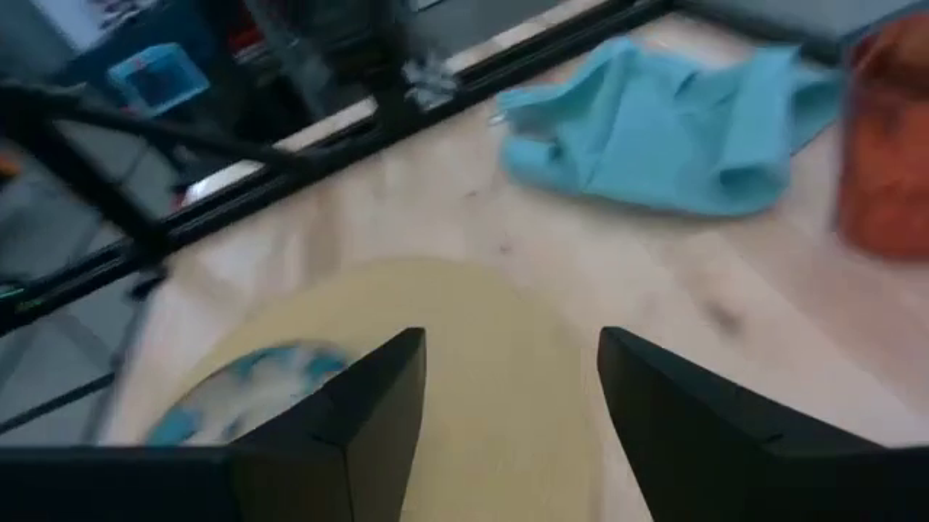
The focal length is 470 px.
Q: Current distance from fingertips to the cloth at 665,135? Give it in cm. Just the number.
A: 31.2
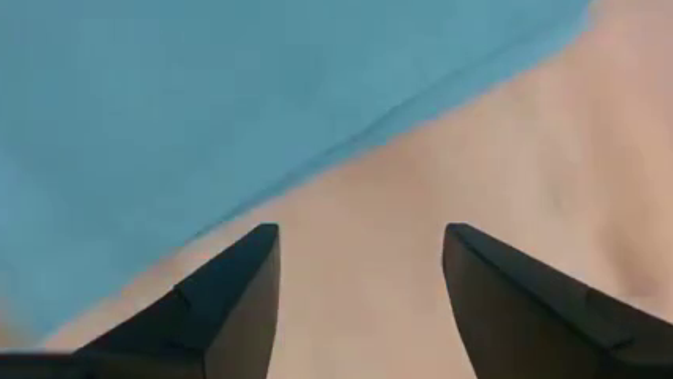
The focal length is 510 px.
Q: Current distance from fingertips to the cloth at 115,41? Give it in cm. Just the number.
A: 9.8
